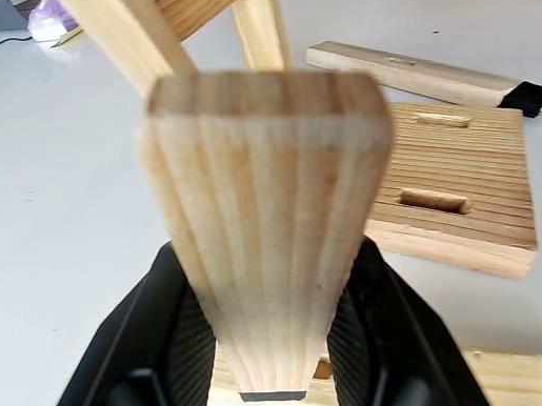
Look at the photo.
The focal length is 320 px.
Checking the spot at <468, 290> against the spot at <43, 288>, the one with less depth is the spot at <468, 290>.
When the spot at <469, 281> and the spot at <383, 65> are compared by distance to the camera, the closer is the spot at <469, 281>.
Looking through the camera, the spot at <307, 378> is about 10.0 cm away.
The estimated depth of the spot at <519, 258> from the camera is 17.0 cm.
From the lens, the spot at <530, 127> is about 26.3 cm away.
